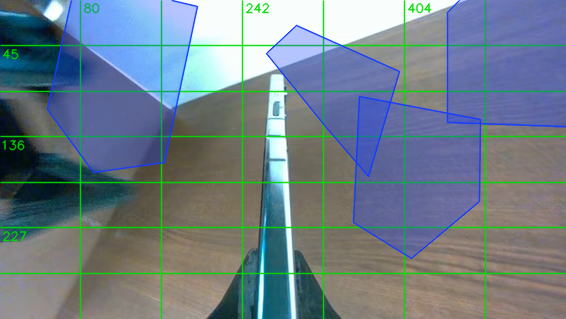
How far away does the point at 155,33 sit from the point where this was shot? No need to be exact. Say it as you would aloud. sixty-eight centimetres
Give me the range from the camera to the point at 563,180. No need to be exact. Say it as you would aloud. twenty-six centimetres
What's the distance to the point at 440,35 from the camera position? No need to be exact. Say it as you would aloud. forty-four centimetres
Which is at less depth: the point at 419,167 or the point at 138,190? the point at 419,167
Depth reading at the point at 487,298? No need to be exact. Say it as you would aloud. twenty-four centimetres
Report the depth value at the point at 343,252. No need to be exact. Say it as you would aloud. thirty-four centimetres
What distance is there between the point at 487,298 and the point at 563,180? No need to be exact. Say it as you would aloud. thirteen centimetres
